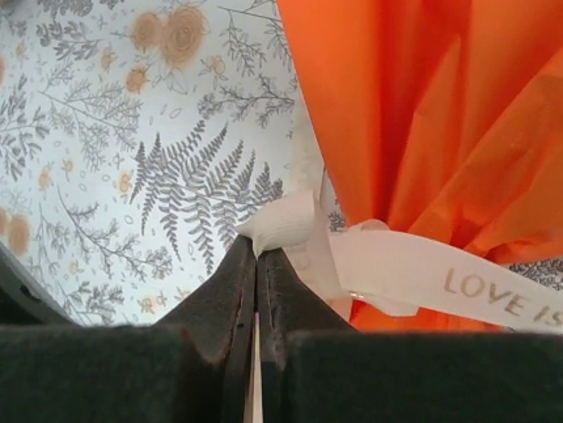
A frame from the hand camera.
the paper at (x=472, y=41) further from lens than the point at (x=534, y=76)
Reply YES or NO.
YES

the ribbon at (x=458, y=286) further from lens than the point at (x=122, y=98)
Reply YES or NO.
NO

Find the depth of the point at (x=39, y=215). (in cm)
About 47.1 centimeters.

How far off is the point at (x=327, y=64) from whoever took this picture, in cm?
Estimated at 22.3 centimeters.

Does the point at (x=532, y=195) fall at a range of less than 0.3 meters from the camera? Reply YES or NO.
YES

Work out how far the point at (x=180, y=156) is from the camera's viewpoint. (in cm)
About 36.7 centimeters from the camera.

